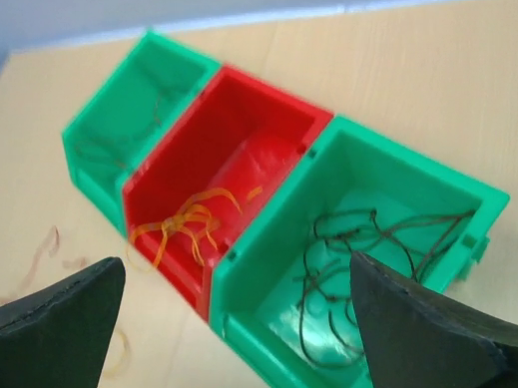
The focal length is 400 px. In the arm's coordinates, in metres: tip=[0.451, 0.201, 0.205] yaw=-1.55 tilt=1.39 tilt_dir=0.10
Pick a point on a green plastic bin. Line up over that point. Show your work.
Green plastic bin: at (153, 86)
Where the gripper would land: (333, 341)
Error right in the image: about -0.154 m
Error up in the image: about 0.267 m
Image right, in the arm's axes = (cos(yaw), sin(yaw)) = (cos(-1.55), sin(-1.55)) = (0.021, -1.000)
Image up, in the arm's axes = (-sin(yaw), cos(yaw)) = (1.000, 0.021)
Move = error right * image right + error up * image up = -0.154 * (0.021, -1.000) + 0.267 * (1.000, 0.021) = (0.264, 0.160) m
Target = tip + move = (0.451, 0.201) + (0.264, 0.160) = (0.715, 0.361) m
Distance to move = sqrt(0.264^2 + 0.160^2) = 0.309 m
Lined up to begin with (within 0.02 m)? 0.309 >= 0.02, so no
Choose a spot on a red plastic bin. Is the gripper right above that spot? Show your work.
Red plastic bin: at (244, 133)
Where the gripper would land: (333, 341)
Error right in the image: about -0.060 m
Error up in the image: about 0.193 m
Image right, in the arm's axes = (cos(yaw), sin(yaw)) = (cos(-1.55), sin(-1.55)) = (0.021, -1.000)
Image up, in the arm's axes = (-sin(yaw), cos(yaw)) = (1.000, 0.021)
Move = error right * image right + error up * image up = -0.060 * (0.021, -1.000) + 0.193 * (1.000, 0.021) = (0.192, 0.064) m
Target = tip + move = (0.451, 0.201) + (0.192, 0.064) = (0.643, 0.265) m
Distance to move = sqrt(0.192^2 + 0.064^2) = 0.202 m
Lined up (within 0.02 m)? 0.202 >= 0.02, so no
